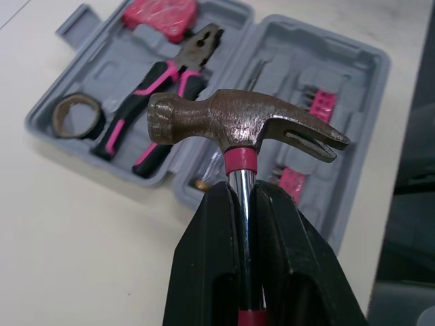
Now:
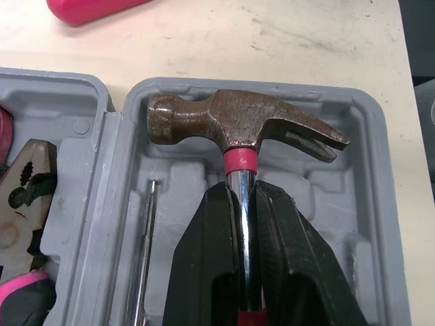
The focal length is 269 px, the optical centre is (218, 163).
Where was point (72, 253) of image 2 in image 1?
[220, 71]
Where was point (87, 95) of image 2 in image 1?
[243, 14]
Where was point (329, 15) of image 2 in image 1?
[382, 22]
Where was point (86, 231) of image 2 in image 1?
[229, 65]
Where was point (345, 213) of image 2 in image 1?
[355, 105]
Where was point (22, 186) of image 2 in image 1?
[202, 40]
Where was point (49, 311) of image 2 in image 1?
[202, 90]
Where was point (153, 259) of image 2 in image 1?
[256, 87]
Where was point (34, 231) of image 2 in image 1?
[203, 59]
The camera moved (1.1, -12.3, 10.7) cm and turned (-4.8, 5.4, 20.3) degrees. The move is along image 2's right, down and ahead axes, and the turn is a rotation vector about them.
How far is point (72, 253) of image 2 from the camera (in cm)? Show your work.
Match in image 1: (220, 71)
Lens distortion: small
With the camera's turn undone = (220, 71) rotated by (4.8, -5.4, -20.3) degrees = (157, 54)
Disparity in y = 54 - 253 = -199 px
Pixels from centre = 54 - 163 = -109 px
Depth = (focal length × move down - pixels from centre × move ahead) / disparity = (269 × (-12.3) - (-109) × 10.7) / (-199) = (-3308.7 - (-1166.3)) / (-199) = -2142.4 / (-199) = 10.8 cm
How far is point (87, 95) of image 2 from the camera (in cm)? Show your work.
Match in image 1: (243, 14)
Lens distortion: small
With the camera's turn undone = (243, 14) rotated by (4.8, -5.4, -20.3) degrees = (158, -12)
Disparity in y = -12 - 95 = -107 px
Pixels from centre = -12 - 163 = -175 px
Depth = (focal length × move down - pixels from centre × move ahead) / disparity = (269 × (-12.3) - (-175) × 10.7) / (-107) = (-3308.7 - (-1872.5)) / (-107) = -1436.2 / (-107) = 13.4 cm
